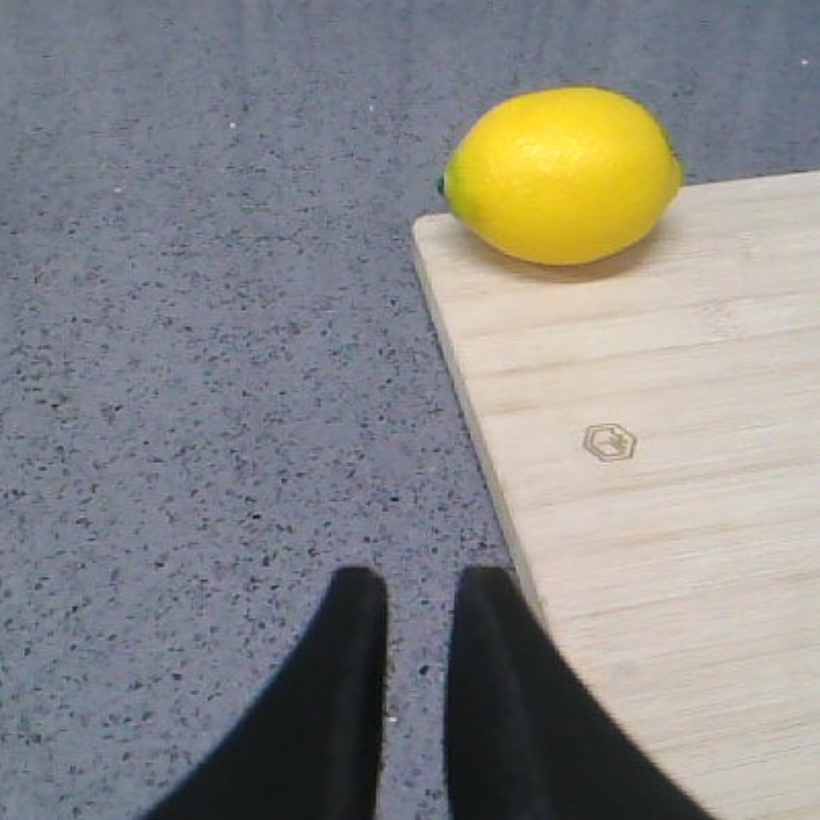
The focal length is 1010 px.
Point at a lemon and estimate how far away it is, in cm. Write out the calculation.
Pixel: (566, 175)
Opposite edges: (494, 245), (636, 102)
Apparent span = sqrt((636 - 494)**2 + (245 - 102)**2) = 202 px
True span ~ 7.4 cm
Distance = focal length * true span / apparent span = 1010 * 7.4 / 202 = 37.0 cm
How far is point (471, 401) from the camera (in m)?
0.343
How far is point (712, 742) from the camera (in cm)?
25.5
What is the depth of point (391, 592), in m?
0.309
